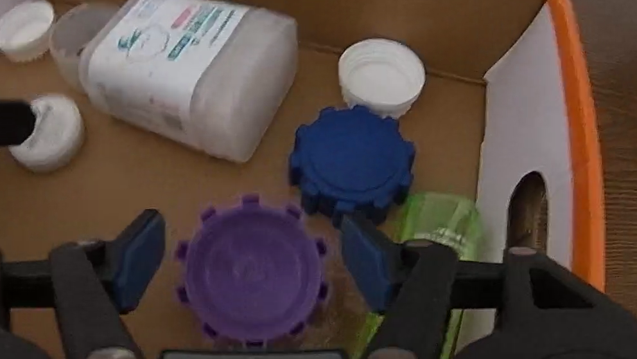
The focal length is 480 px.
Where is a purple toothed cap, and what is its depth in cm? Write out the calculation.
Location: (253, 276)
Edges: (182, 272), (325, 269)
Size in the image = sqrt((325 - 182)^2 + (272 - 269)^2) = 143 px
Real size: about 4.2 cm
Depth = focal length * real size / size in the image = 480 * 4.2 / 143 = 14.1 cm
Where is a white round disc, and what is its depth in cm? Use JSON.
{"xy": [52, 130], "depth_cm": 21.0}
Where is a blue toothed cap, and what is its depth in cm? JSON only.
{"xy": [349, 157], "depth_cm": 18.8}
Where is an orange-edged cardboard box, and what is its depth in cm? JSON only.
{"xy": [573, 92], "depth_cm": 14.1}
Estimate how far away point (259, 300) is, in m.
0.13
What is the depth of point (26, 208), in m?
0.20
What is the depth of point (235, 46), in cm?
19.1
